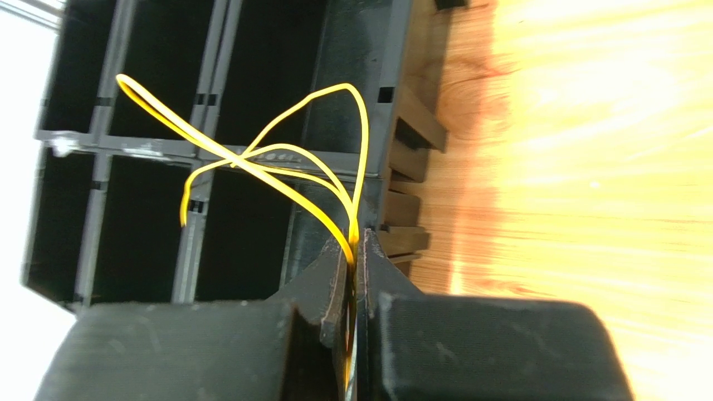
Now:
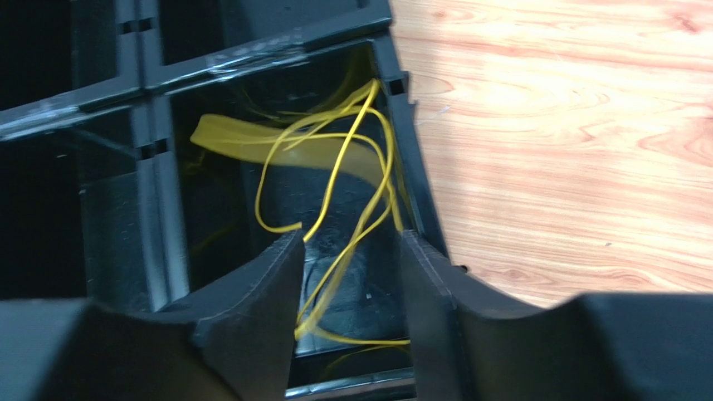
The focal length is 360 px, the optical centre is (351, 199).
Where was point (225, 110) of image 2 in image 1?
moved
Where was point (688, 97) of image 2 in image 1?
out of view
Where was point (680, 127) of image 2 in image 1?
out of view
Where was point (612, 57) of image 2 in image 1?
out of view
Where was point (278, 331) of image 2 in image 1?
on the gripper
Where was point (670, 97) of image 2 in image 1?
out of view
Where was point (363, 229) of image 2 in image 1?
moved
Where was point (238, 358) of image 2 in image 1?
on the gripper
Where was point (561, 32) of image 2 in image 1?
out of view
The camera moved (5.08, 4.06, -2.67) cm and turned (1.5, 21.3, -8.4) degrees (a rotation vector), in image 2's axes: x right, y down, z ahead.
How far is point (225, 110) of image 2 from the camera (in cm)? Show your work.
Match in image 1: it moved, so can't triangulate
Depth by eye ≈ 20.3 cm
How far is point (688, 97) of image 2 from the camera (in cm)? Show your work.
Match in image 1: out of view, so can't triangulate
Depth by eye ≈ 21.4 cm
